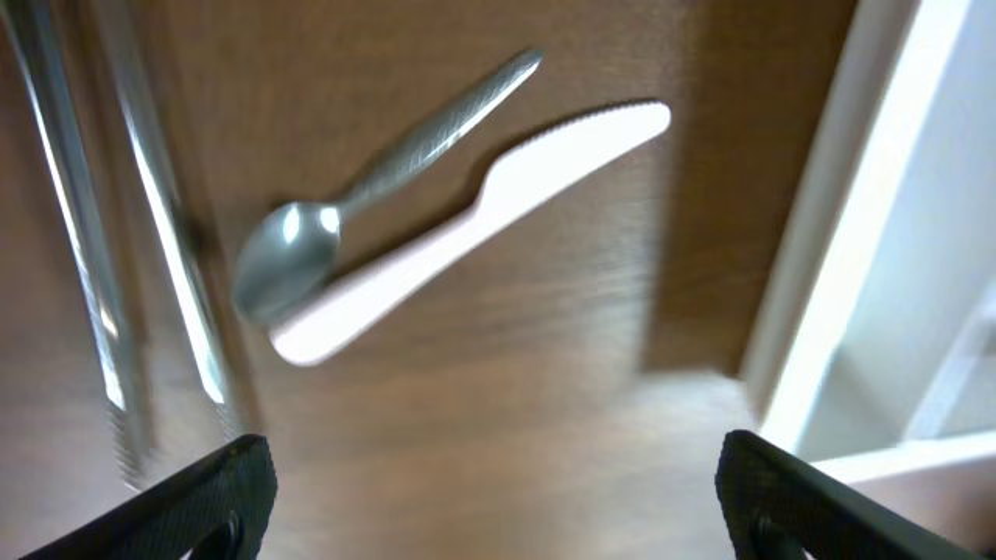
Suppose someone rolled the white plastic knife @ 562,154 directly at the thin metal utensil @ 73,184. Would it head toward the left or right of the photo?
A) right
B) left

B

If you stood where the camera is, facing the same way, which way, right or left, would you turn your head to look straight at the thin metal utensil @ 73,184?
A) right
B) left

B

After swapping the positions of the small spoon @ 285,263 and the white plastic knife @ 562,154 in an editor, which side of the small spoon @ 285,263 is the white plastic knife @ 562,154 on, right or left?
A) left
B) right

A

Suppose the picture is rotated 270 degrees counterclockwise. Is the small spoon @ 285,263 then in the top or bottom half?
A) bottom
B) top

B

